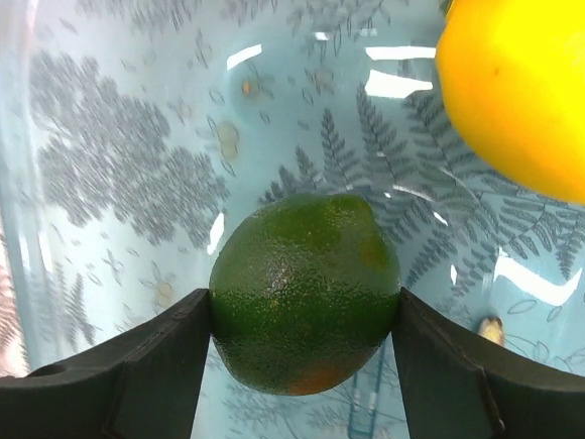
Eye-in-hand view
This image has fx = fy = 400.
Measuring sideways from the lemon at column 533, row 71, which edge of the frame, left or right, could a ruler reach in the shortest distance? Right
Camera's-eye view: which sideways move, left or right, would carry the gripper clear of the lemon? Left
